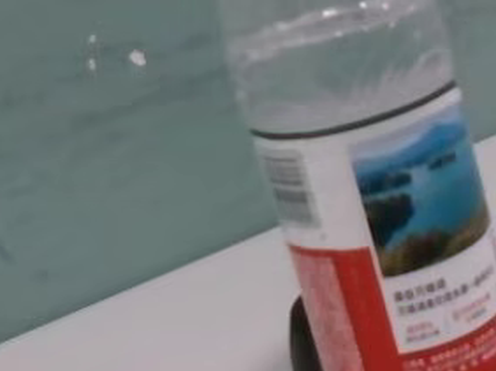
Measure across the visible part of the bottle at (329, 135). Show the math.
Physical span ≈ 6.0 cm
Opposite edges: (259, 155), (460, 98)
Apparent span = √((460 - 259)² + (155 - 98)²) = 209 px
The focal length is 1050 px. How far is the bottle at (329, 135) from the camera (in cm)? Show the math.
Depth = focal length × physical span / apparent span = 1050 × 6.0 / 209 = 30.1 cm
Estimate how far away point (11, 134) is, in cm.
57.1
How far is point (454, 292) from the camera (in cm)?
30.7
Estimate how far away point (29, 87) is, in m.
0.570
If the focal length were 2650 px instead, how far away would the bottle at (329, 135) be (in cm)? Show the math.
Depth = focal length × physical span / apparent span = 2650 × 6.0 / 209 = 76.1 cm
